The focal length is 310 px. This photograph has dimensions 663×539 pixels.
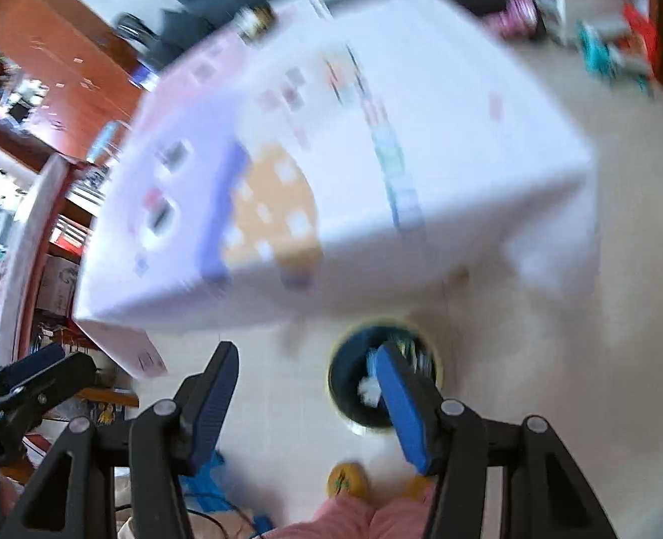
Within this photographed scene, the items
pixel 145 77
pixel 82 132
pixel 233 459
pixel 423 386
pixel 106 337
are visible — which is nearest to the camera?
pixel 423 386

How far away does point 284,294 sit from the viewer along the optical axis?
32.3 cm

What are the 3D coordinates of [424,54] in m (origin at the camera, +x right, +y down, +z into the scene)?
(0.096, -0.208, 0.236)

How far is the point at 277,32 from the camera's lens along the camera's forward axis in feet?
1.255

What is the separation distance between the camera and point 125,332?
1.506 feet

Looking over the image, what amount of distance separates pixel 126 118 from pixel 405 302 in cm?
264.1

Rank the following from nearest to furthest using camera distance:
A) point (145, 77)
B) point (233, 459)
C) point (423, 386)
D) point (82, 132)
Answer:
point (423, 386) → point (233, 459) → point (145, 77) → point (82, 132)

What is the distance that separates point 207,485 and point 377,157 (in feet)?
3.485

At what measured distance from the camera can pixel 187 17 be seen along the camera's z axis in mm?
1214

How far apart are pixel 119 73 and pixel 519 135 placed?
8.569 ft

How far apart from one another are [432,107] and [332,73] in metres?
0.127

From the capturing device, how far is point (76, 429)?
5.5 cm

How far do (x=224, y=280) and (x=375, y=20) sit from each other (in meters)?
0.364

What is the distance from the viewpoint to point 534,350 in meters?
0.642

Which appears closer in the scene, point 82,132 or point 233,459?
point 233,459

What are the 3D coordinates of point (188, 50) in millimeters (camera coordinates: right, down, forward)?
(-793, -1264, 1281)

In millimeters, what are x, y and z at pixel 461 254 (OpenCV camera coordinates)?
(123, -14, 271)

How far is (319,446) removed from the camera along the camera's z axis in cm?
77.0

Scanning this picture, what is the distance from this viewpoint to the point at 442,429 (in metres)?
0.070

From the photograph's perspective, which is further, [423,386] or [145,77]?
[145,77]

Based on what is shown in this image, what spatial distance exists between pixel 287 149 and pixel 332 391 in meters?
0.489

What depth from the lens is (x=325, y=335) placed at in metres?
0.884

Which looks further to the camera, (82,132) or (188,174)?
(82,132)
